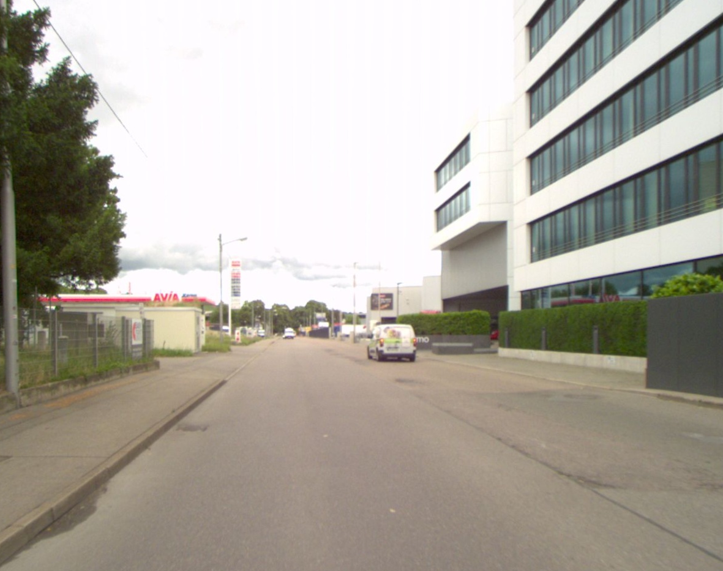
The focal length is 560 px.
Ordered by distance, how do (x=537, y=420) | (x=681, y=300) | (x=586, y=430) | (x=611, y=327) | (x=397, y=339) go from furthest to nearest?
(x=397, y=339), (x=611, y=327), (x=681, y=300), (x=537, y=420), (x=586, y=430)

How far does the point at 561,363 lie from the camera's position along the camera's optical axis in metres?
22.3

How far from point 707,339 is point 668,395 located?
4.83 feet

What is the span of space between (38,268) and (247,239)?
2400 centimetres

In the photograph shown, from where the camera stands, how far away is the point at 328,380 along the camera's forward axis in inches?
695

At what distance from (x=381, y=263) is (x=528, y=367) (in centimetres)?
3014

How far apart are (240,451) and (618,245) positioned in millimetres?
19508

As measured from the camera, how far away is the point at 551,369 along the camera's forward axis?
19791 millimetres

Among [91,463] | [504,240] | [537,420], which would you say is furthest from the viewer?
[504,240]

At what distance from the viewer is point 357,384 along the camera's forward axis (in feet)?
52.0

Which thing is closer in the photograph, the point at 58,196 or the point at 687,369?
the point at 58,196

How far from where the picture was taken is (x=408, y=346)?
24967 millimetres

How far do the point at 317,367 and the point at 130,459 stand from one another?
1689cm

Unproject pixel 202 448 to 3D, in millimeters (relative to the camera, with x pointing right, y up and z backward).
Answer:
(-2314, -2366, -7741)

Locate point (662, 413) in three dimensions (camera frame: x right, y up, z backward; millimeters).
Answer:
(5195, -2264, -9979)

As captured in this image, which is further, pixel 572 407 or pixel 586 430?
pixel 572 407

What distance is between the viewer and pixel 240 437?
865 centimetres

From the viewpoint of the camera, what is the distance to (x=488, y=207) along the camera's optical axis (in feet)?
125

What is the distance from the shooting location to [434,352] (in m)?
32.6

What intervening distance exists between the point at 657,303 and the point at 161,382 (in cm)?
1259

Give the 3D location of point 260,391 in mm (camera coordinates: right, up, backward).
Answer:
(-2805, -2915, -14867)

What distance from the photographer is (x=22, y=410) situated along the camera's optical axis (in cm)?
907

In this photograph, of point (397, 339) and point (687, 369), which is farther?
point (397, 339)
